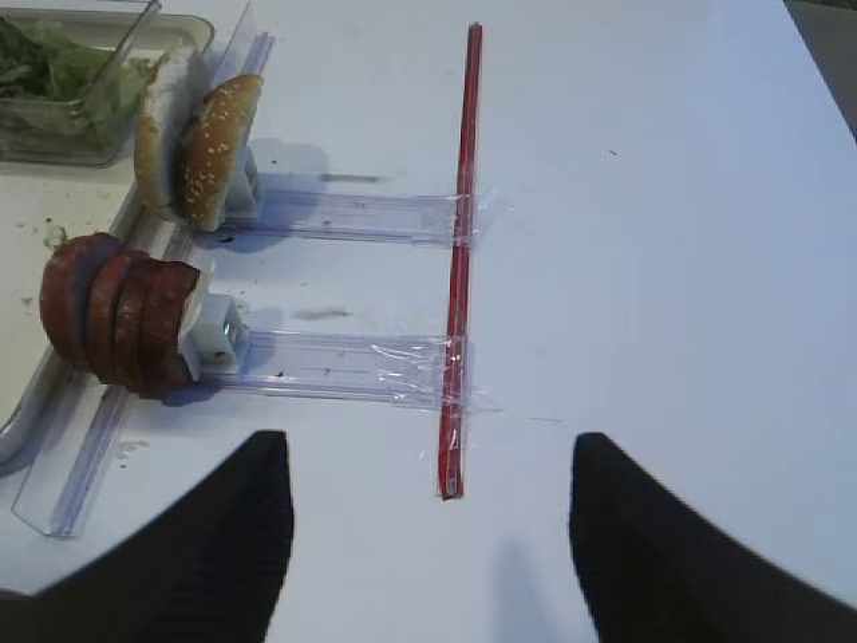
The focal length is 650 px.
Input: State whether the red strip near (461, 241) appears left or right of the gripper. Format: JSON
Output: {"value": "right"}
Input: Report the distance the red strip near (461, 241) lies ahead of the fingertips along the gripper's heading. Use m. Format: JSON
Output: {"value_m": 0.281}
